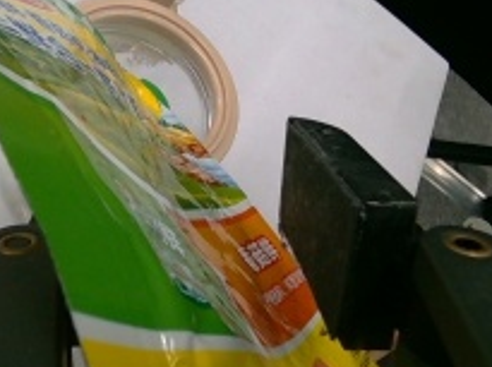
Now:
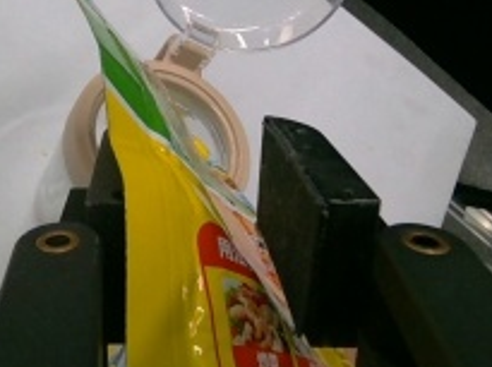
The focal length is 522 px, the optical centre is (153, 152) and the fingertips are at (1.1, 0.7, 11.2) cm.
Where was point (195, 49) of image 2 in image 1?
out of view
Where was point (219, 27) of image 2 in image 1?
out of view
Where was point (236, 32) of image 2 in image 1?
out of view
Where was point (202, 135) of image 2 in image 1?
[181, 81]
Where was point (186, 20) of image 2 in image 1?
out of view
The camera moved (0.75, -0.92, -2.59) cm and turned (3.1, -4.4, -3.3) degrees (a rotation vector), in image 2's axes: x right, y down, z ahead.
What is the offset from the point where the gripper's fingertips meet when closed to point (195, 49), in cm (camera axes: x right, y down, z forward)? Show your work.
In image 1: out of view, so can't triangulate
Depth: about 23.5 cm
Right of the camera = (x - centre x) * depth / focal length = (195 - 153) * 23.5 / 522 = 1.9 cm
Down from the camera = (y - centre y) * depth / focal length = (49 - 152) * 23.5 / 522 = -4.6 cm
From the fingertips = (right, down, depth) - fingertips = (1.9, -4.6, 23.5) - (1.1, 0.7, 11.2) = (0.8, -5.3, 12.3) cm
Between the fingers? no
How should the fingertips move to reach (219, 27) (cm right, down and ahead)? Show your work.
In image 1: out of view, so can't triangulate
Depth: about 22.7 cm
Right of the camera = (x - centre x) * depth / focal length = (219 - 153) * 22.7 / 522 = 2.9 cm
Down from the camera = (y - centre y) * depth / focal length = (27 - 152) * 22.7 / 522 = -5.4 cm
From the fingertips = (right, down, depth) - fingertips = (2.9, -5.4, 22.7) - (1.1, 0.7, 11.2) = (1.8, -6.1, 11.5) cm
Between the fingers? no
